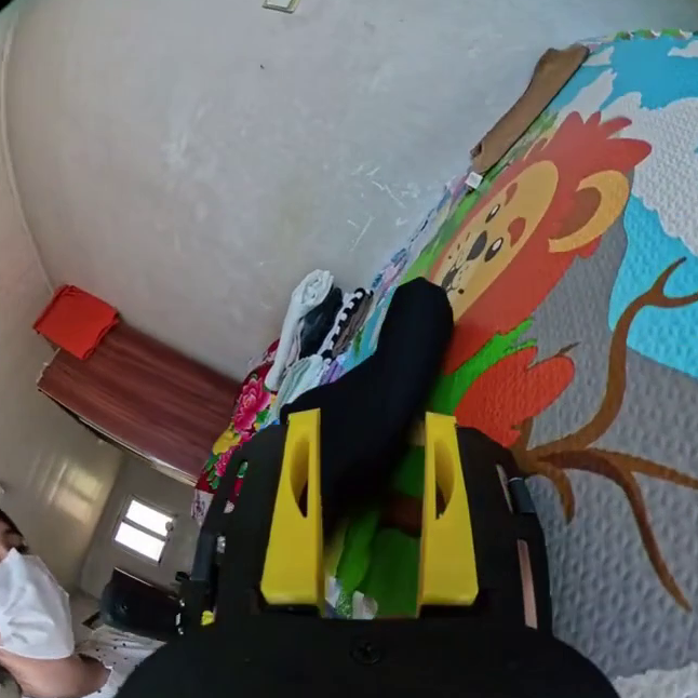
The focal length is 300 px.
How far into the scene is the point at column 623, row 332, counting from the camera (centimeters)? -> 11.7 cm
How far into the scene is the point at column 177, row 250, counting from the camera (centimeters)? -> 149.4 cm
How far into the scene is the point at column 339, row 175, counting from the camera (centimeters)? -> 104.0 cm
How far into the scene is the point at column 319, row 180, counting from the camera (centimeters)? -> 107.4 cm
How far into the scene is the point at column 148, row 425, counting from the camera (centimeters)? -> 187.7 cm
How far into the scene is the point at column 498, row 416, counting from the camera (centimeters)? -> 18.2 cm
